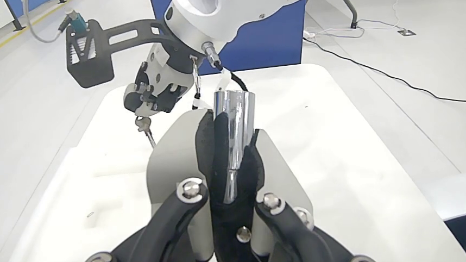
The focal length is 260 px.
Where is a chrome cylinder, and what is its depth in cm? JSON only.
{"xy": [236, 103], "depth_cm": 12.8}
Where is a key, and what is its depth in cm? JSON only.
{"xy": [142, 121], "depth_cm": 38.7}
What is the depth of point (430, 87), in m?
1.640
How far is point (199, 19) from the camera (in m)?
0.251
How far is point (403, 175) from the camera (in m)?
0.403
